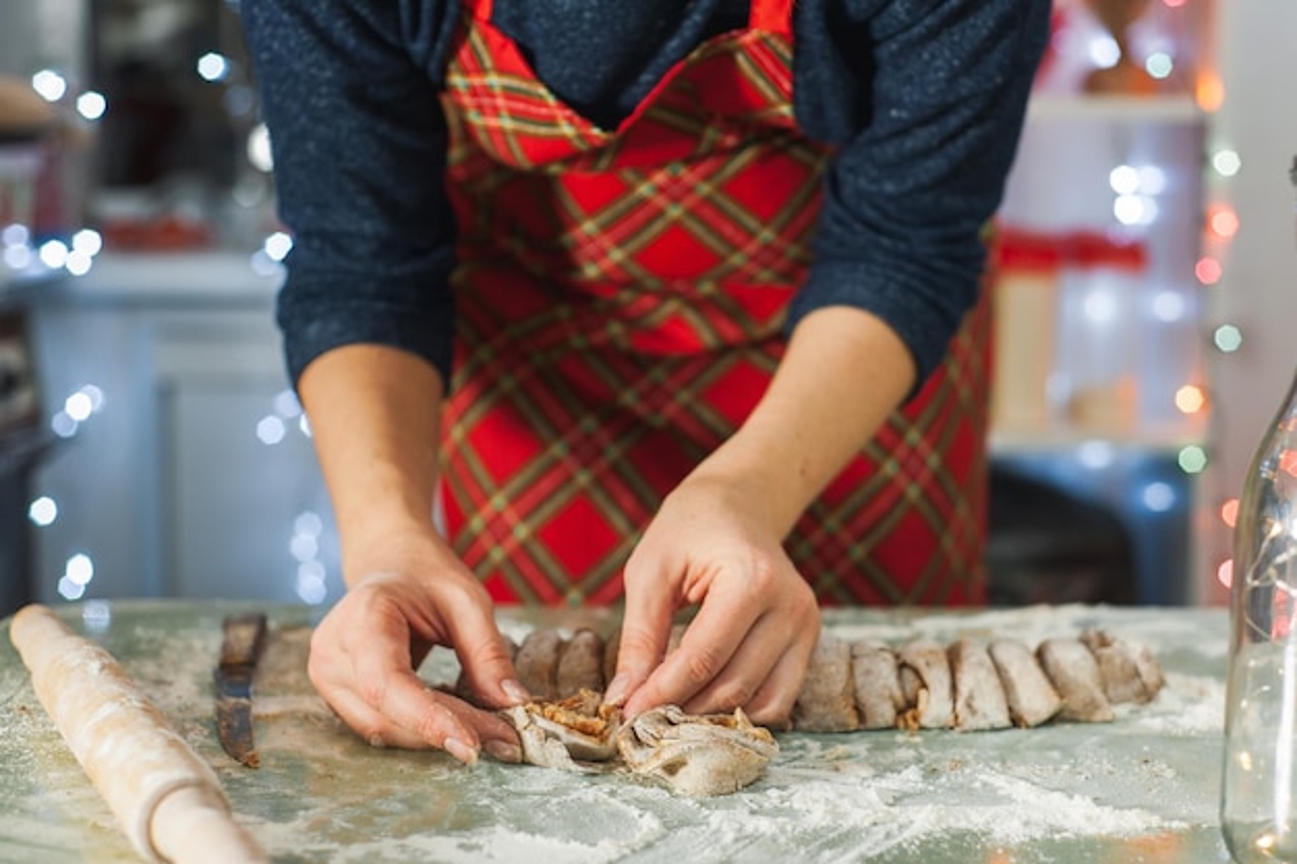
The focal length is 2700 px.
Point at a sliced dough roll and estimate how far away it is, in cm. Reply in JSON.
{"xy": [827, 690], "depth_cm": 148.0}
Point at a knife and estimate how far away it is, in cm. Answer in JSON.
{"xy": [239, 684], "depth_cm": 153.4}
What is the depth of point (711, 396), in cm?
188.0
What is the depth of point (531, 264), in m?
1.865
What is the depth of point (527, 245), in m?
1.865
